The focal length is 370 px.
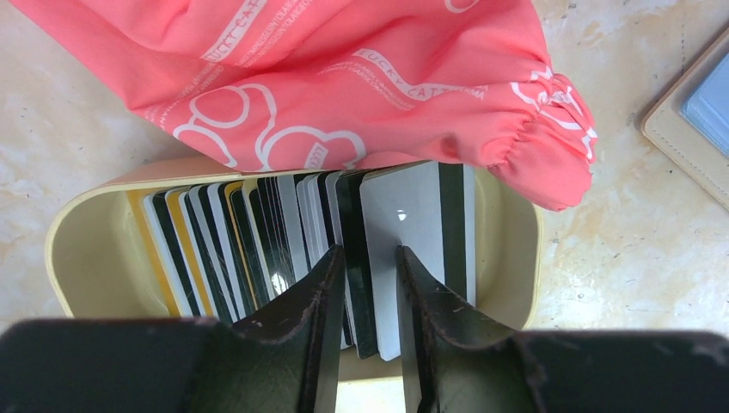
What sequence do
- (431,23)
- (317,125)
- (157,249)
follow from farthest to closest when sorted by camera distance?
1. (157,249)
2. (431,23)
3. (317,125)

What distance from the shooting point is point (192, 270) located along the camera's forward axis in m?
0.16

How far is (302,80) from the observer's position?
4.34 inches

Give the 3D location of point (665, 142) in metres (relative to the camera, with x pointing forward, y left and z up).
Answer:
(0.167, -0.134, 0.029)

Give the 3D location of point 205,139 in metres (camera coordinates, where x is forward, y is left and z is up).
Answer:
(0.113, 0.050, 0.020)

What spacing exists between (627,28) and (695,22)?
2.8cm

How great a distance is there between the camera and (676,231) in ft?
0.62

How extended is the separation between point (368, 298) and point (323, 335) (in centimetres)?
7.5

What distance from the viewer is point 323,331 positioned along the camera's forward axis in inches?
3.26

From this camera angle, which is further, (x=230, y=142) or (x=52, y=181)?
(x=52, y=181)

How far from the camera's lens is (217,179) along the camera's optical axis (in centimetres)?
12.6

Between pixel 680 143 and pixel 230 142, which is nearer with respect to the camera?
pixel 230 142

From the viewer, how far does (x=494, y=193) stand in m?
0.18

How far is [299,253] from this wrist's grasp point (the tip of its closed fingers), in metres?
0.03

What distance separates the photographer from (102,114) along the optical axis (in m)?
0.16

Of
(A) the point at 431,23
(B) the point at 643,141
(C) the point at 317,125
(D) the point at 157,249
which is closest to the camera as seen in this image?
(C) the point at 317,125

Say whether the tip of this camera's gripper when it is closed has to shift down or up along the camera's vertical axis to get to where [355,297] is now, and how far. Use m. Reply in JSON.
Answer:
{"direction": "down", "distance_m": 0.019}

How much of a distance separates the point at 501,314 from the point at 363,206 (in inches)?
3.33

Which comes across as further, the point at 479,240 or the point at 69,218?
the point at 479,240

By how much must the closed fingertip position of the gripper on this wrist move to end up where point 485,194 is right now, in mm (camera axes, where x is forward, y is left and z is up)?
(30, -55, 25)

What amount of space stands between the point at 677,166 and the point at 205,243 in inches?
8.65

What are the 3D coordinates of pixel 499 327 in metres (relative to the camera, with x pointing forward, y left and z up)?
(0.075, -0.026, -0.025)

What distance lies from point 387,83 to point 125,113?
0.408 feet

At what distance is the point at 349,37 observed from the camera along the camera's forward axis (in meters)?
0.12

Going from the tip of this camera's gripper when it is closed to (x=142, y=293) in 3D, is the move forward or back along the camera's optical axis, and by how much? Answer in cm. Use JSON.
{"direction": "forward", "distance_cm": 3.3}

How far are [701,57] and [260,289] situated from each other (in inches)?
8.32

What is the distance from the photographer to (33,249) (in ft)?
0.60
